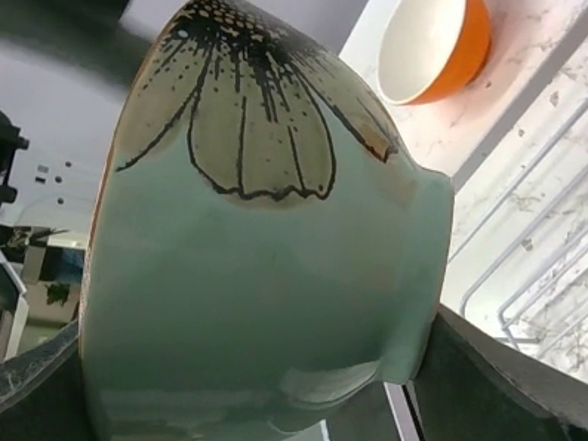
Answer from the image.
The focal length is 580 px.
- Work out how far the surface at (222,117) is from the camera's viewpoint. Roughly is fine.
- ~0.10 m
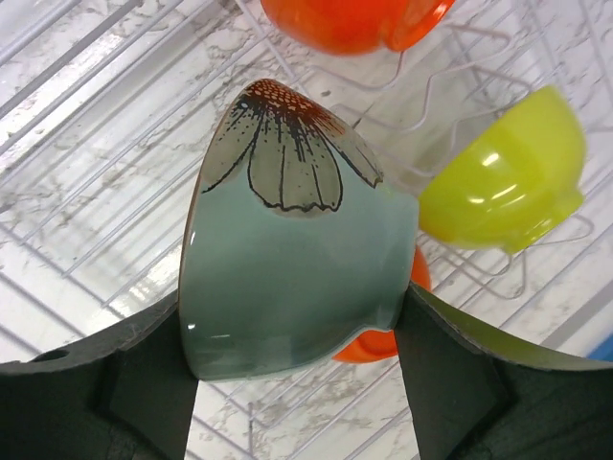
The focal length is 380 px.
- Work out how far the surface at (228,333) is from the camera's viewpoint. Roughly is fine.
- ~0.11 m
